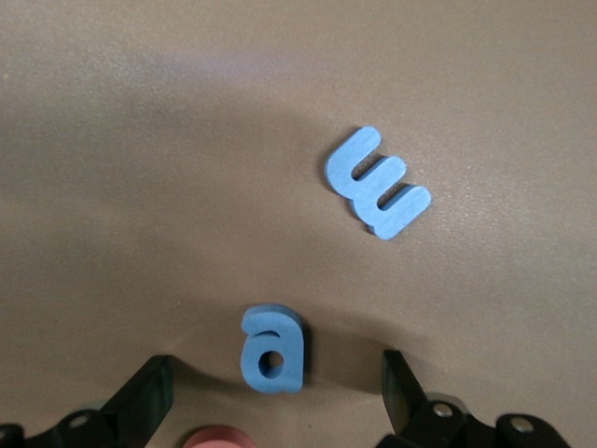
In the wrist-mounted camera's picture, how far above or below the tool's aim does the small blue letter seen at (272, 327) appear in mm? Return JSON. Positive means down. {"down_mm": -26}
